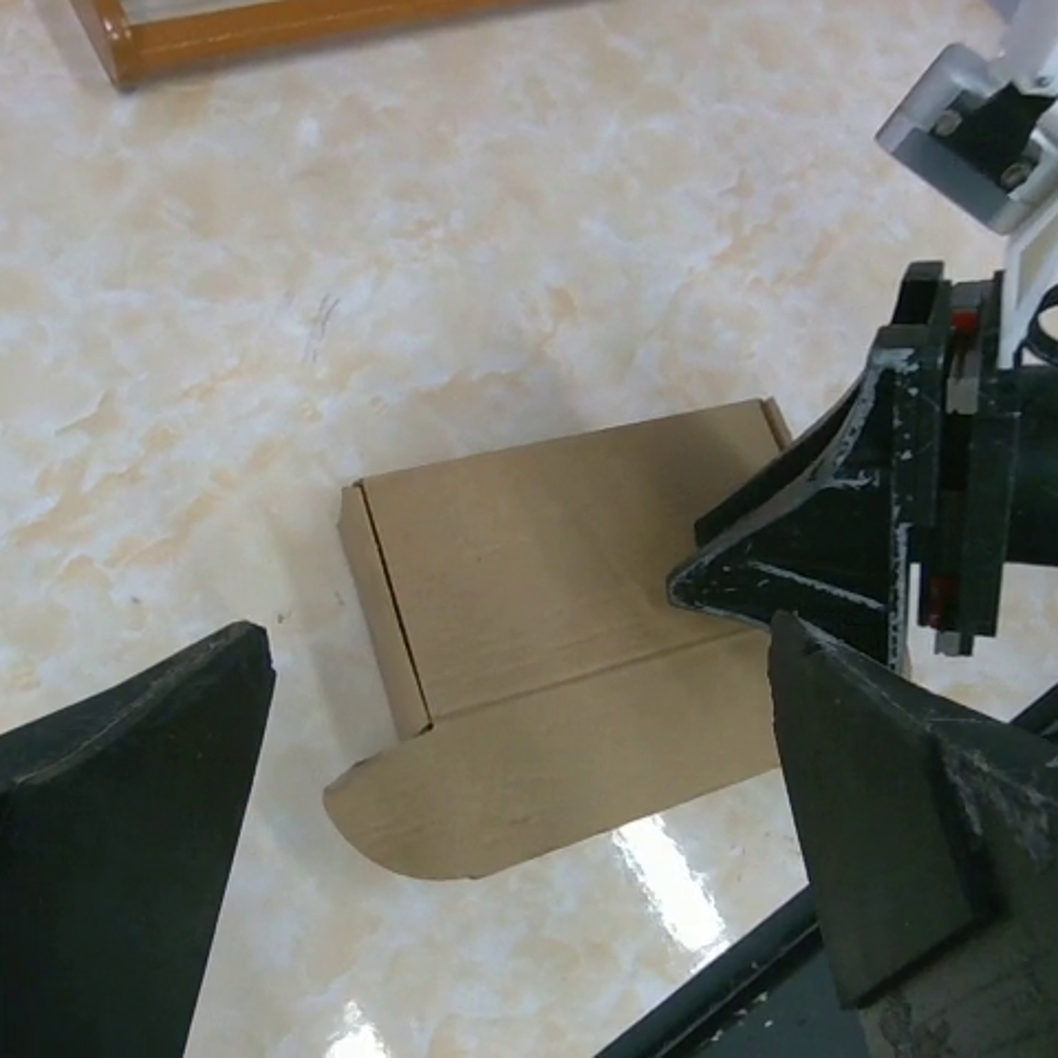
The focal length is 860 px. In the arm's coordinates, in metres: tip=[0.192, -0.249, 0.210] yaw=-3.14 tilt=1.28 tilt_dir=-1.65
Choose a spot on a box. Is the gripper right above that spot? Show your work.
Box: pixel (569, 706)
Going straight down, the gripper lands at: (408, 758)
Offset right in the picture ~ 0.054 m
Offset up in the picture ~ 0.020 m
Picture right, in the arm's axes = (cos(yaw), sin(yaw)) = (cos(-3.14), sin(-3.14)) = (-1.000, -0.002)
Picture up, in the arm's axes = (-sin(yaw), cos(yaw)) = (0.002, -1.000)
Move = offset right * picture right + offset up * picture up = 0.054 * (-1.000, -0.002) + 0.020 * (0.002, -1.000) = (-0.054, -0.020) m
New position = tip + move = (0.192, -0.249) + (-0.054, -0.020) = (0.138, -0.269) m
Length of the move = sqrt((-0.054)**2 + (-0.020)**2) = 0.058 m
Lined up (within 0.02 m)? 0.058 >= 0.02, so no
